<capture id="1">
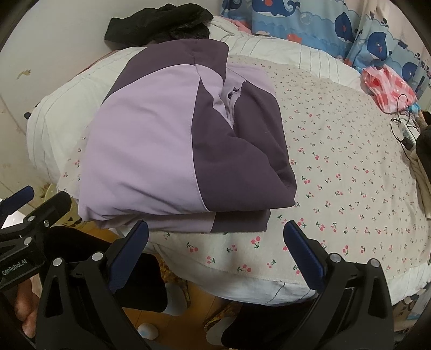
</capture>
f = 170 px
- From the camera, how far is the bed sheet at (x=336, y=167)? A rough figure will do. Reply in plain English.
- From where the picture was taken, the bed sheet at (x=336, y=167) is about 280mm away.
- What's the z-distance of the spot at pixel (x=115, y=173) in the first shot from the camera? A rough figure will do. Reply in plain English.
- The distance from the camera to the spot at pixel (x=115, y=173) in the first shot is 149mm.
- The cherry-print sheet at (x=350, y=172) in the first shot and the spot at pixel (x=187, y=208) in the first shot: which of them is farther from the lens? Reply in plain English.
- When the cherry-print sheet at (x=350, y=172) in the first shot and the spot at pixel (x=187, y=208) in the first shot are compared by camera distance, the farther is the cherry-print sheet at (x=350, y=172) in the first shot.
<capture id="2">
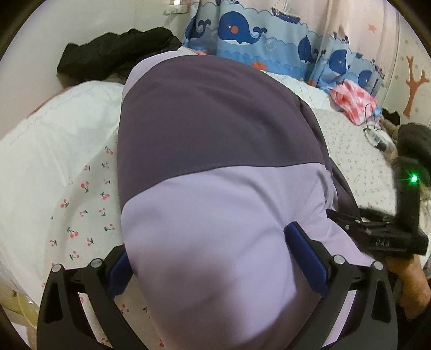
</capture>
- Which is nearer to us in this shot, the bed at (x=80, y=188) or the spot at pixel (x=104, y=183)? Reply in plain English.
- Of the bed at (x=80, y=188) and the spot at pixel (x=104, y=183), the camera is closer to the bed at (x=80, y=188).
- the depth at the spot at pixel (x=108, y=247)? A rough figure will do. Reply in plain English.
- Seen from the camera, the spot at pixel (x=108, y=247) lies at a depth of 155mm.
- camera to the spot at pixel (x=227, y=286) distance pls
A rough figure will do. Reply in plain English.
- The depth of the spot at pixel (x=227, y=286) is 66mm.
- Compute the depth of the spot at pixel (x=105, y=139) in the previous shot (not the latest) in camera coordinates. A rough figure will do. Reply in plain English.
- The spot at pixel (x=105, y=139) in the previous shot (not the latest) sits 157mm from the camera.
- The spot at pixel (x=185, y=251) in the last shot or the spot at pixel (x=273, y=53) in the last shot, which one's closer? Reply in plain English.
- Measured from the camera, the closer of the spot at pixel (x=273, y=53) in the last shot and the spot at pixel (x=185, y=251) in the last shot is the spot at pixel (x=185, y=251) in the last shot.
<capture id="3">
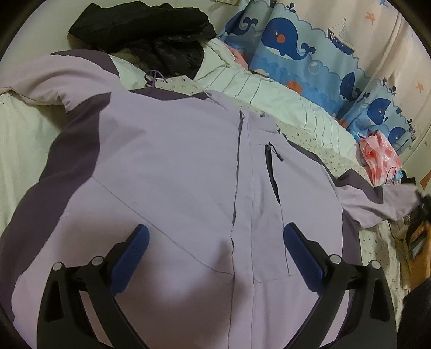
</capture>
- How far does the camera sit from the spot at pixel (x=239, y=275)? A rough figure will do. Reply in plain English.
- From the lens, the spot at pixel (x=239, y=275) is about 148mm away.
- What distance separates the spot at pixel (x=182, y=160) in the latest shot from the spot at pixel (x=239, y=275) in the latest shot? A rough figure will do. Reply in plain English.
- Measured point to point, the spot at pixel (x=182, y=160) in the latest shot and the spot at pixel (x=239, y=275) in the latest shot are 156mm apart.
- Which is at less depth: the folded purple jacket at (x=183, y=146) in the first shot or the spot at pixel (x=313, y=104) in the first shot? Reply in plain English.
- Between the folded purple jacket at (x=183, y=146) in the first shot and the spot at pixel (x=313, y=104) in the first shot, the one closer to the camera is the folded purple jacket at (x=183, y=146) in the first shot.
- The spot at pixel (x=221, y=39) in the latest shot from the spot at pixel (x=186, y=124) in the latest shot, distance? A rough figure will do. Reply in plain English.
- distance from the spot at pixel (x=221, y=39) in the latest shot to the spot at pixel (x=186, y=124) in the latest shot is roughly 884mm
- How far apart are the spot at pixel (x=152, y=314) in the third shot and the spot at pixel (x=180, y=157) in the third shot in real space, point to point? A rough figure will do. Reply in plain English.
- The 3D distance between the spot at pixel (x=152, y=314) in the third shot and the spot at pixel (x=180, y=157) in the third shot comes to 186mm.
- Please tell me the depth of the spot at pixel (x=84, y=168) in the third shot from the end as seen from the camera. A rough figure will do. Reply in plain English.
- The estimated depth of the spot at pixel (x=84, y=168) in the third shot from the end from the camera is 159mm.
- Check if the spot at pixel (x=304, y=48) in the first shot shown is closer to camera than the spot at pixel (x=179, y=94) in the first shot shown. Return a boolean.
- false
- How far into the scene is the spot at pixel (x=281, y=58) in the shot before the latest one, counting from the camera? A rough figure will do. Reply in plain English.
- The distance between the lens and the spot at pixel (x=281, y=58) in the shot before the latest one is 838mm.
